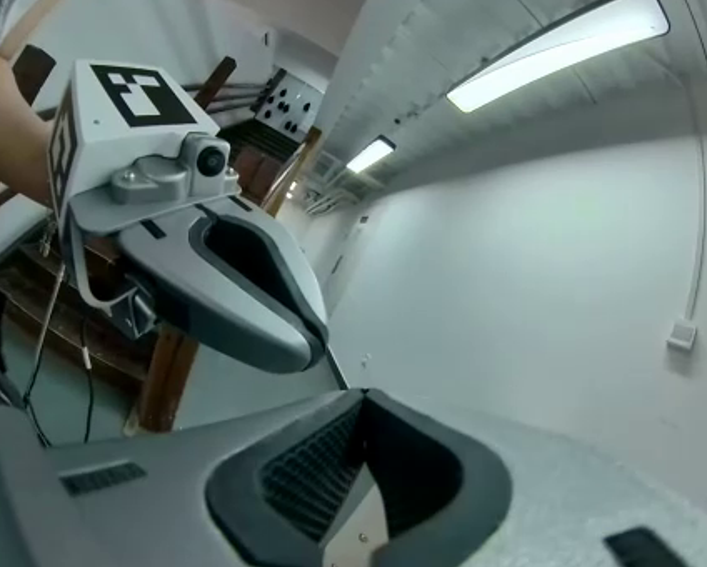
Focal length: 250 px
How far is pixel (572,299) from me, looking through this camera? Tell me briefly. Roughly 0.83 metres from the viewpoint.
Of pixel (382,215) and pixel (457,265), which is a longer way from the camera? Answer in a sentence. Pixel (382,215) is further away.
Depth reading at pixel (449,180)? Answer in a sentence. I'd estimate 2.10 metres.
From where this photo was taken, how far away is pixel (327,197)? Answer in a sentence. Its depth is about 5.23 metres.
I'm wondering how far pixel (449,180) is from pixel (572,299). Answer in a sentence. It's about 1.62 metres.
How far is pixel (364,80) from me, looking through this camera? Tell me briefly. 1.85 metres.
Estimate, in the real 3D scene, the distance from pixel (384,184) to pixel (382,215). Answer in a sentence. My estimate is 0.77 metres.
